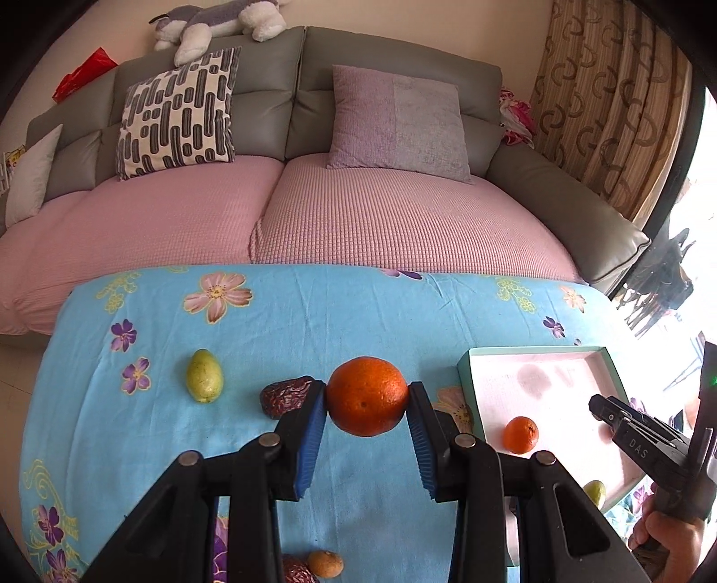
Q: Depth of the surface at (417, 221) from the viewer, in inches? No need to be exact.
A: The surface at (417, 221) sits about 19 inches away.
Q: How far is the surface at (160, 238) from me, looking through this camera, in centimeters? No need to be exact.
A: Approximately 37 centimeters.
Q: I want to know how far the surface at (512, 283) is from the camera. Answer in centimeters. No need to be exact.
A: 42 centimeters, roughly.
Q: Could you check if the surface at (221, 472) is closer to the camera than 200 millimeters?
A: yes
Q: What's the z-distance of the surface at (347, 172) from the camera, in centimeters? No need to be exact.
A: Somewhere near 60 centimeters.
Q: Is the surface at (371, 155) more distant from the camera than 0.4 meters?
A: yes
